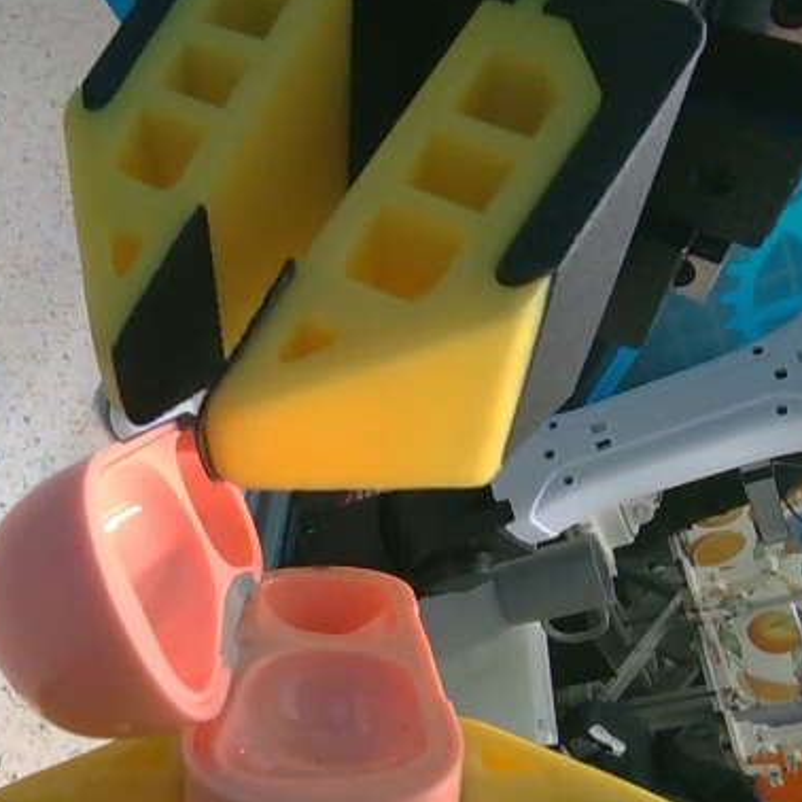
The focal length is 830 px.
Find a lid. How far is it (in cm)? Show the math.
Pixel: (96, 656)
Endpoints: (74, 467), (177, 725)
Span in the image = √((177 − 74)² + (725 − 467)²) = 278 px
Actual span ≈ 1.9 cm
Distance = focal length × actual span / span in the image = 830 × 1.9 / 278 = 5.7 cm
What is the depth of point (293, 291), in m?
0.090
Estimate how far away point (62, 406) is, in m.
0.398
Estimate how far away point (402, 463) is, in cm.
9.9
